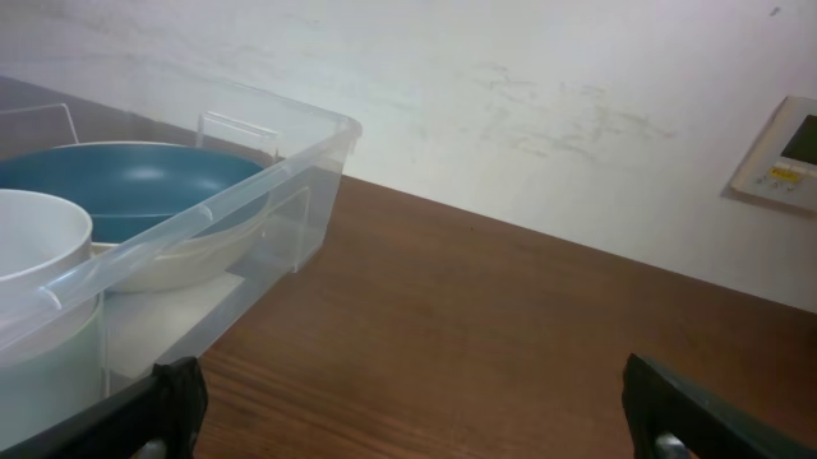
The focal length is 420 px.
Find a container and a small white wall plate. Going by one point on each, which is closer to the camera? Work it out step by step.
Container: at (276, 174), depth ≈ 28.4 cm
Small white wall plate: at (780, 157), depth ≈ 50.9 cm
Depths: 28.4 < 50.9
Answer: container
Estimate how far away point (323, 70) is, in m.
0.595
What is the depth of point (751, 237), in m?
0.576
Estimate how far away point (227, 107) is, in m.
0.455
